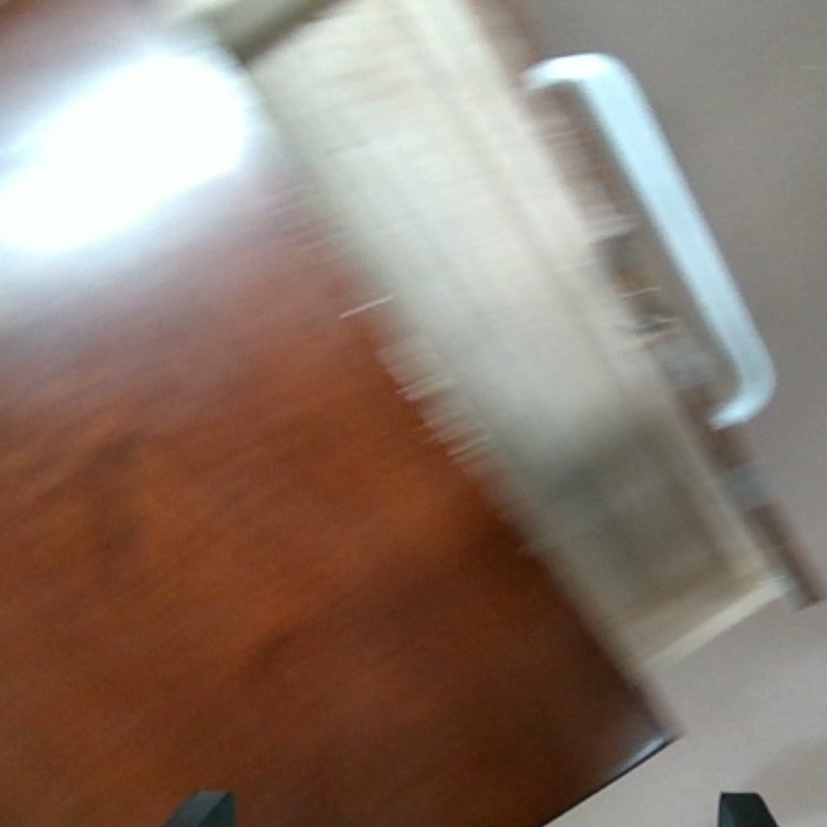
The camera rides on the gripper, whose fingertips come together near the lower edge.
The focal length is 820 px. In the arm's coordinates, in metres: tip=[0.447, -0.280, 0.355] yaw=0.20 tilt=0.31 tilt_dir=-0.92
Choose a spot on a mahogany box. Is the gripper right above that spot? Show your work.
Mahogany box: pixel (163, 529)
Going straight down, the gripper lands at: (443, 538)
Error right in the picture ≈ -0.098 m
Error up in the picture ≈ 0.011 m
Picture right, in the arm's axes = (cos(yaw), sin(yaw)) = (cos(0.20), sin(0.20)) = (0.980, 0.199)
Picture up, in the arm's axes = (-sin(yaw), cos(yaw)) = (-0.199, 0.980)
Move = error right × picture right + error up × picture up = -0.098 × (0.980, 0.199) + 0.011 × (-0.199, 0.980) = (-0.098, -0.009) m
Target = tip + move = (0.447, -0.280) + (-0.098, -0.009) = (0.349, -0.289) m
Length of the move = √((-0.098)² + (-0.009)²) = 0.098 m
Lined up (within 0.02 m)? 0.098 ≥ 0.02, so no
